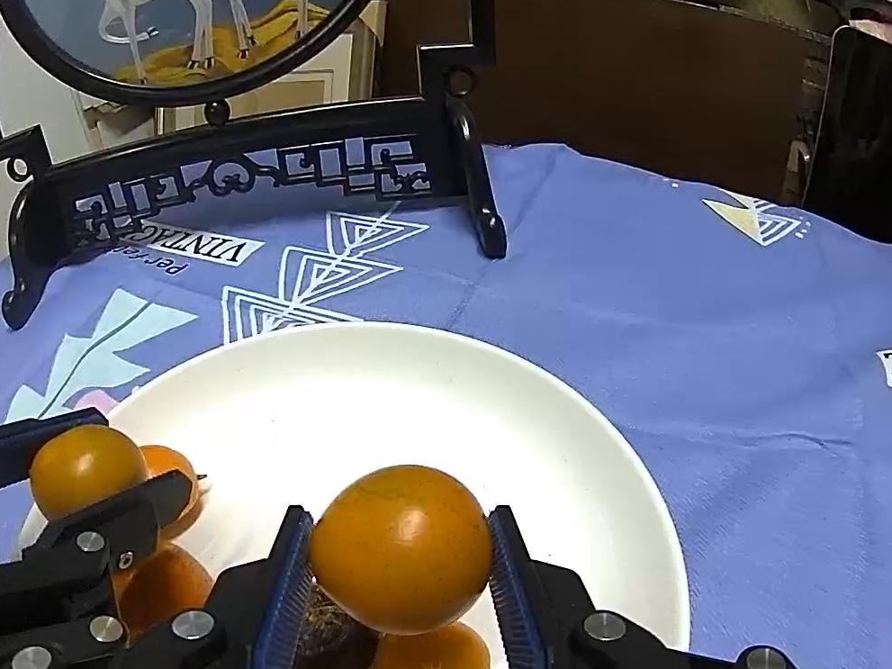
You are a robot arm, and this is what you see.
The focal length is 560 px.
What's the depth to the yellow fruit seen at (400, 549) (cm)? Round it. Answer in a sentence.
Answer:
The yellow fruit seen at (400, 549) lies at roughly 10 cm from the camera.
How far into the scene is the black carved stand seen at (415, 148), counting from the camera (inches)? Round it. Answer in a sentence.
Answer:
The z-distance from the camera to the black carved stand seen at (415, 148) is 15 in.
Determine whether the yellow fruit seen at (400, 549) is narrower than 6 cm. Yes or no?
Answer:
yes
